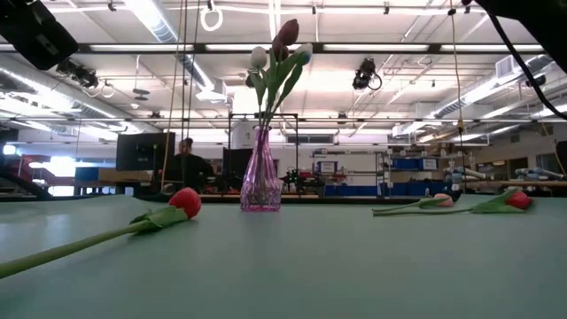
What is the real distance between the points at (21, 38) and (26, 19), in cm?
4.8
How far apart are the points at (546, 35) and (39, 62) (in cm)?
65.2
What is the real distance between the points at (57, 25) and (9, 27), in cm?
7.1
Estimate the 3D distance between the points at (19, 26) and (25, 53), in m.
0.076
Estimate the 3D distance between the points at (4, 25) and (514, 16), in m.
0.598
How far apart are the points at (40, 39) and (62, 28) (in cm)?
3.0
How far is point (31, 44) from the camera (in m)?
0.382
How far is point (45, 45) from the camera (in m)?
0.385
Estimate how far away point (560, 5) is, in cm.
32.1
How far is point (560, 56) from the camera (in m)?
0.354
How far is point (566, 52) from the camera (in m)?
0.347
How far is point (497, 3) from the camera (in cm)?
35.0
